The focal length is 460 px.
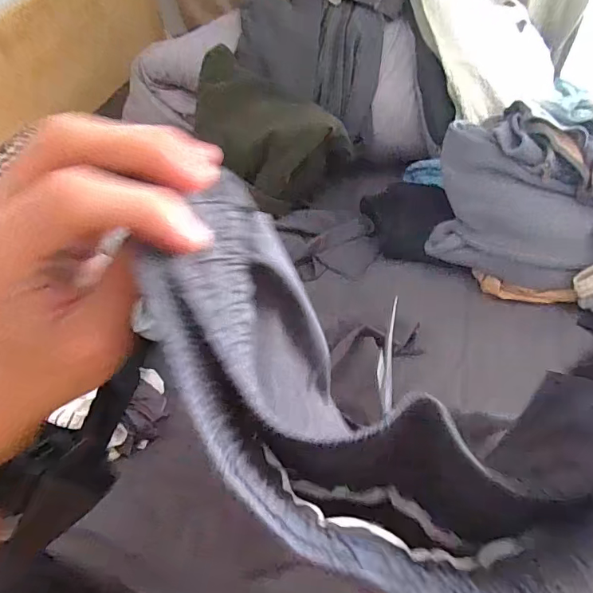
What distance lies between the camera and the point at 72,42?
1.415 m

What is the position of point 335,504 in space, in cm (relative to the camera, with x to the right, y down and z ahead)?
(1.9, 10.0, 22.3)

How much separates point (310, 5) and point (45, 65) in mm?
773

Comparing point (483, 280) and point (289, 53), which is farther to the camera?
point (289, 53)

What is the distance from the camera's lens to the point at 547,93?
3.803ft

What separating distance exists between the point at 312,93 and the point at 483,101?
40.2 centimetres

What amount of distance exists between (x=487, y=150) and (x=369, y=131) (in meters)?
0.341

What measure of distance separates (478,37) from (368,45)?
296 mm

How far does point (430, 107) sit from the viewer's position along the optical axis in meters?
1.131

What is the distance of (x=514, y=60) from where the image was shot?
3.909 ft

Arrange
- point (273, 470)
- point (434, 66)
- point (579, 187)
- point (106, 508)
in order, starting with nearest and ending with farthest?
point (273, 470) → point (106, 508) → point (579, 187) → point (434, 66)

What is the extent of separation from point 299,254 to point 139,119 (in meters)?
0.695

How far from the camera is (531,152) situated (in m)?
0.884

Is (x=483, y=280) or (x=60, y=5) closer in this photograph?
(x=483, y=280)

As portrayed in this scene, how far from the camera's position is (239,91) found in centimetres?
102.0

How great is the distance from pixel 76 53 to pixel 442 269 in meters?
1.306

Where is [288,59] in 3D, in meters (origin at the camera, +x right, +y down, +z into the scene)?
(-0.021, -0.582, 1.135)

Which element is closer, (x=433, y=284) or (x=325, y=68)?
(x=433, y=284)

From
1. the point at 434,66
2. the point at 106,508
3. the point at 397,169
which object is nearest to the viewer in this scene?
the point at 106,508

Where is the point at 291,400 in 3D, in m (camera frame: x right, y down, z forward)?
(-0.004, 0.074, 0.330)

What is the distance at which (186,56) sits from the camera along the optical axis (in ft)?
3.908

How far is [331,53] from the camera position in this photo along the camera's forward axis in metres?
1.131

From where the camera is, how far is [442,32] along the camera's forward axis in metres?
1.081
